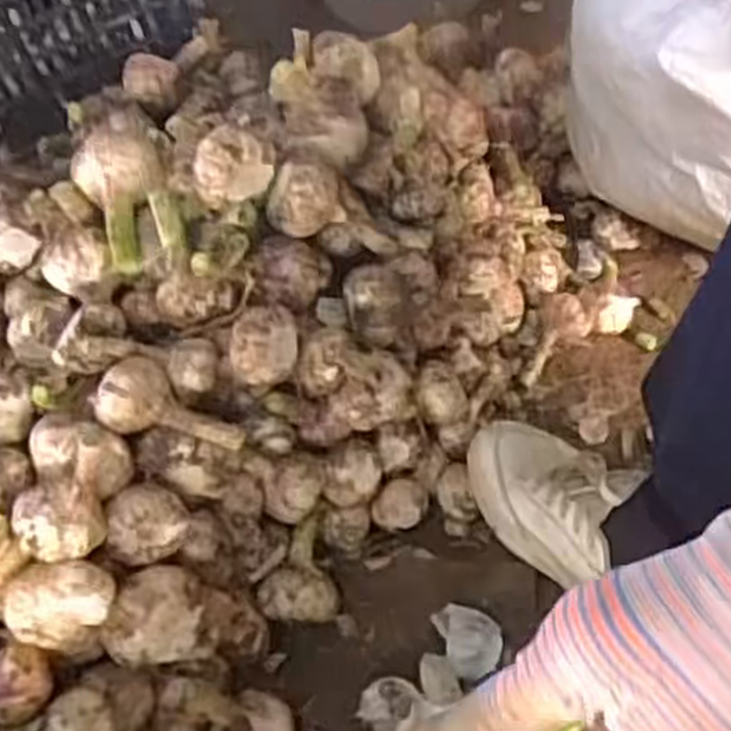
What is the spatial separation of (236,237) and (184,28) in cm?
63.2

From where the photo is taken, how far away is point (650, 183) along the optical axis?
85.9 cm

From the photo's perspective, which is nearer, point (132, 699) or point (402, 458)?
point (132, 699)

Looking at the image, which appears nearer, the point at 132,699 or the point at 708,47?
the point at 132,699

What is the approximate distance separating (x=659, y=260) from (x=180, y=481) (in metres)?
0.550

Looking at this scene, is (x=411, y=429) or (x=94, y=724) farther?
(x=411, y=429)

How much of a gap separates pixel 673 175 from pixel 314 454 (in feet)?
1.321

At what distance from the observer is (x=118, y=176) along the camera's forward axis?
713 mm

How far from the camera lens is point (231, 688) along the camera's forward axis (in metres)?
0.678

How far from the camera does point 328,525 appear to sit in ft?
2.510

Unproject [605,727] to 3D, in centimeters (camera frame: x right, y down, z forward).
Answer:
(7.9, 11.8, 31.2)

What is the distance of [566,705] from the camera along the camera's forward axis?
12.45 inches

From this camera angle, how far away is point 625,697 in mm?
305

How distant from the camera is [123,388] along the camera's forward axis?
2.020ft

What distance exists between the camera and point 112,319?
667 millimetres

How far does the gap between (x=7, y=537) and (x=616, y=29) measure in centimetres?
62.7

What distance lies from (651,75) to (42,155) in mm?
688

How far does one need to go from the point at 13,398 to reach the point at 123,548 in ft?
0.406

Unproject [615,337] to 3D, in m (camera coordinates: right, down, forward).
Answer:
(0.238, -0.028, 0.892)

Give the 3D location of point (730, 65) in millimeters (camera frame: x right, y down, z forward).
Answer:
(295, -243, 746)

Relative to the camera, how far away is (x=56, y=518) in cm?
57.7
